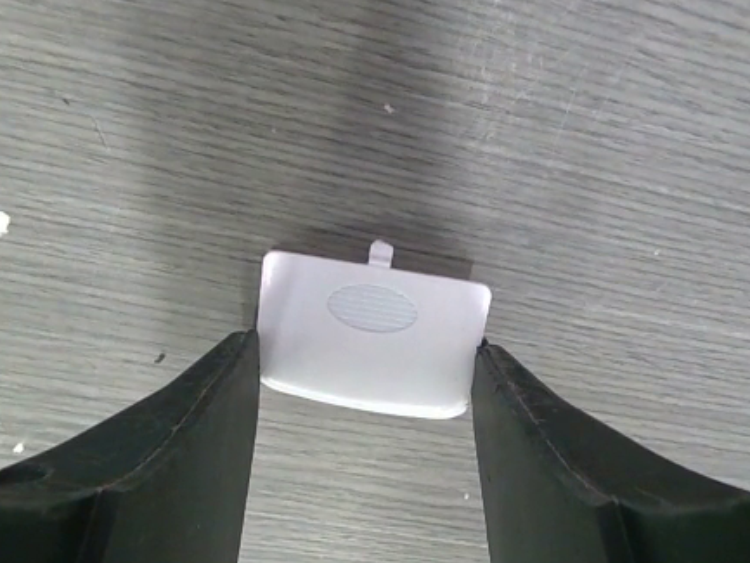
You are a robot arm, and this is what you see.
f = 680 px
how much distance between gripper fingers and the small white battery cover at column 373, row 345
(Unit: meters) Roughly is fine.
I estimate 0.01 metres.
